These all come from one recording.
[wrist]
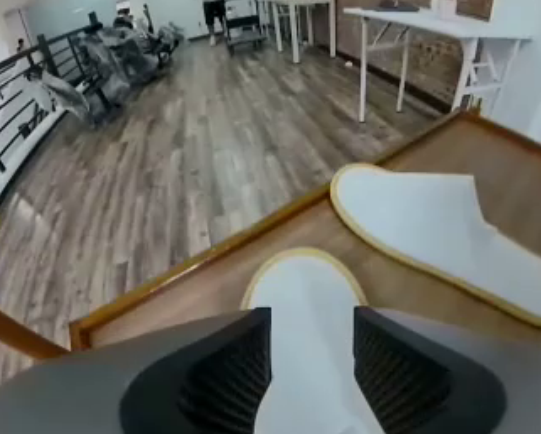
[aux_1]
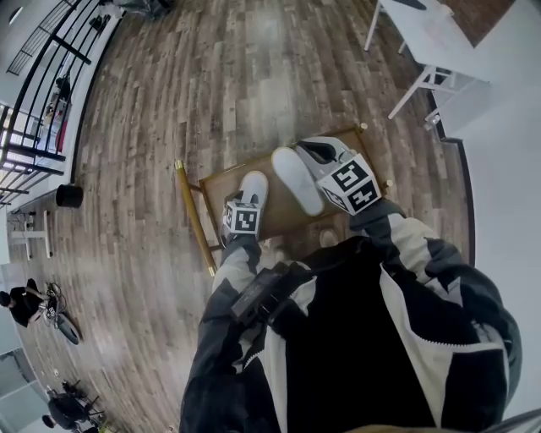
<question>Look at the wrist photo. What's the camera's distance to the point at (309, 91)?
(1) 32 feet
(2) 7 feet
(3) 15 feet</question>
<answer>2</answer>
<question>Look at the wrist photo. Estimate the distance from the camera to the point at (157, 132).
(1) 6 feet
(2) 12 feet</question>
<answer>1</answer>
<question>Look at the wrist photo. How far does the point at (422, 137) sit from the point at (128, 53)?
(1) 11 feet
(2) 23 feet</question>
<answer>1</answer>
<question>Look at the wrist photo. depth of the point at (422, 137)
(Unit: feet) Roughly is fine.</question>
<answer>1 foot.</answer>
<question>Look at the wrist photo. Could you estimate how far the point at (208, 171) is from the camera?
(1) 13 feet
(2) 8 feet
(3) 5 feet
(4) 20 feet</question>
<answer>3</answer>
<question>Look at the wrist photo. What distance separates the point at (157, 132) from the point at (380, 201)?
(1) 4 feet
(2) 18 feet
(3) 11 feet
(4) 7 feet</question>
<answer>4</answer>
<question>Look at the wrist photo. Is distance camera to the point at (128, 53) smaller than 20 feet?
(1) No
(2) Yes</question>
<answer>2</answer>
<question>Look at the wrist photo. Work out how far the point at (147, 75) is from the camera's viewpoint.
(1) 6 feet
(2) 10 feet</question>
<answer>2</answer>
